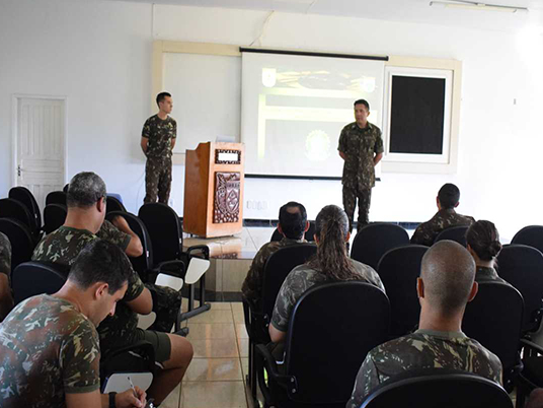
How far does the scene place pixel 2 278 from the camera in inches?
92.3

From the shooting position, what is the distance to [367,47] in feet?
27.4

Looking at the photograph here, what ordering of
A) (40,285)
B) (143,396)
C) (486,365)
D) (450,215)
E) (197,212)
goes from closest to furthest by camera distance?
(486,365) → (143,396) → (40,285) → (450,215) → (197,212)

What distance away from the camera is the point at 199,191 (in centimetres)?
607

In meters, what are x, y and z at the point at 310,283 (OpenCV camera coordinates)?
(0.15, 0.30, 2.00)

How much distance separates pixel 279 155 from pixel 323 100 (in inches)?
44.0

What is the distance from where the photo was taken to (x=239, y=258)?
4.99 meters

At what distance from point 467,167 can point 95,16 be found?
630 cm

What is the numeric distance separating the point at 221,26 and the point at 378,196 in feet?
11.9

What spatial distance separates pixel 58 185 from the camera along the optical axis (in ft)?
26.7

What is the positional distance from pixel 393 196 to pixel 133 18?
16.0ft

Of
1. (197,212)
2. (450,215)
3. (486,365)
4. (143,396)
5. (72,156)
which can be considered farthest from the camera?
(72,156)

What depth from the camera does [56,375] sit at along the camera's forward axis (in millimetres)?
1313

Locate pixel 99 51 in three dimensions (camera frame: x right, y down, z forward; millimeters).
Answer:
(-2530, -2248, 7921)

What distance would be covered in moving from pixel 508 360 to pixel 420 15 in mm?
6847

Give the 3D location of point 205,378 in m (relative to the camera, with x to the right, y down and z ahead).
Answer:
(-0.37, 0.98, 3.00)

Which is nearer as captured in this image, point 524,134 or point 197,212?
point 197,212

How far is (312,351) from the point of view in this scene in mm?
1823

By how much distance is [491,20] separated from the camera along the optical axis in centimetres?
803

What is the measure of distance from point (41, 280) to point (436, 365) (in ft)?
4.63

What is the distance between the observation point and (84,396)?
132 cm

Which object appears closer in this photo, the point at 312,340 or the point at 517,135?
the point at 312,340

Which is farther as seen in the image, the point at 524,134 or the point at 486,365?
the point at 524,134
